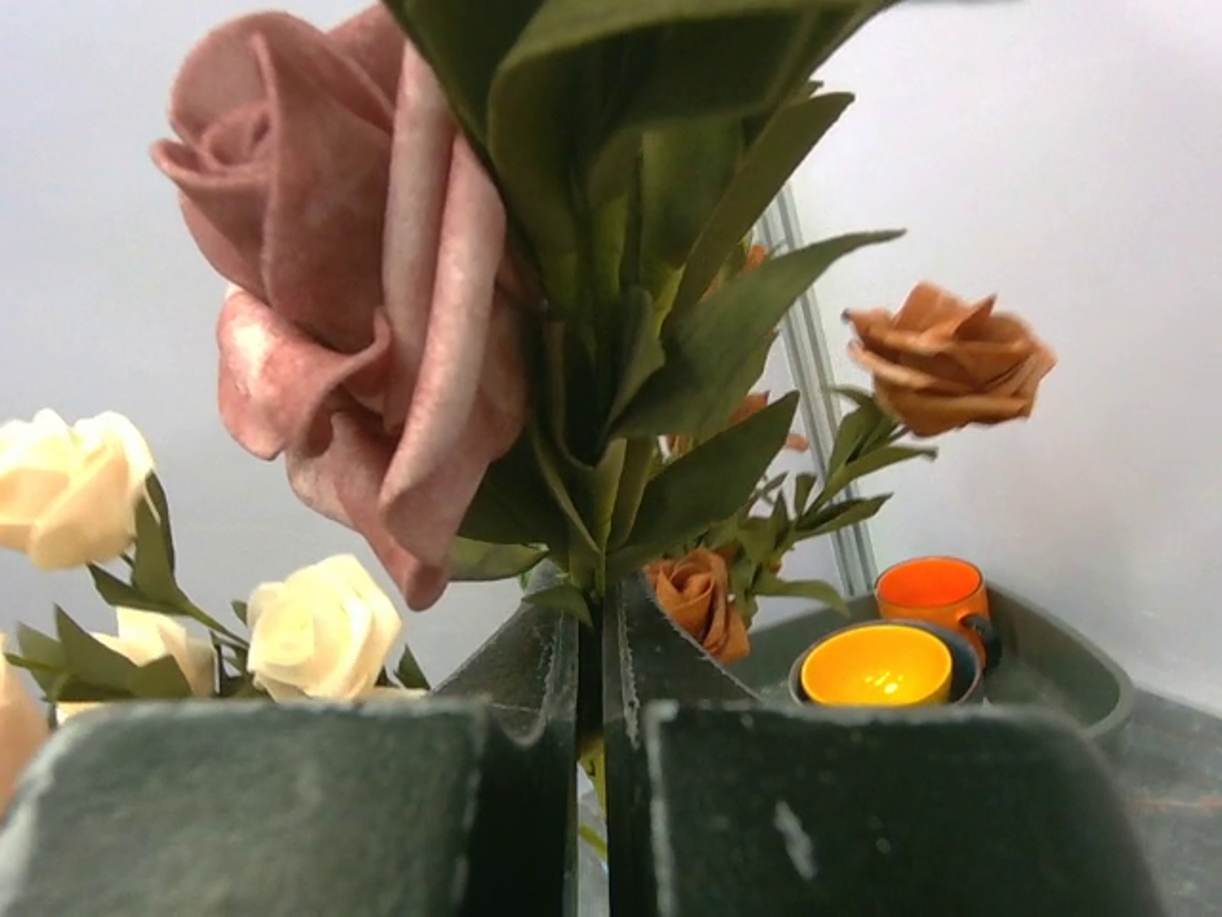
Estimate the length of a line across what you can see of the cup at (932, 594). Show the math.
Physical size ≈ 10.6 cm
Edge pixels: (886, 571), (994, 625)
Apparent size = √((994 − 886)² + (625 − 571)²) = 121 px
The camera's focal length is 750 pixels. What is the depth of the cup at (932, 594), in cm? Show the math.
Depth = focal length × physical size ÷ apparent size = 750 × 10.6 ÷ 121 = 65.7 cm
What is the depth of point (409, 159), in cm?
7.7
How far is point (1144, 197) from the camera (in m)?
0.476
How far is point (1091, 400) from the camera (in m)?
0.554
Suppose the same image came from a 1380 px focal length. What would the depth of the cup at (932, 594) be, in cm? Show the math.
Depth = focal length × physical size ÷ apparent size = 1380 × 10.6 ÷ 121 = 120.9 cm
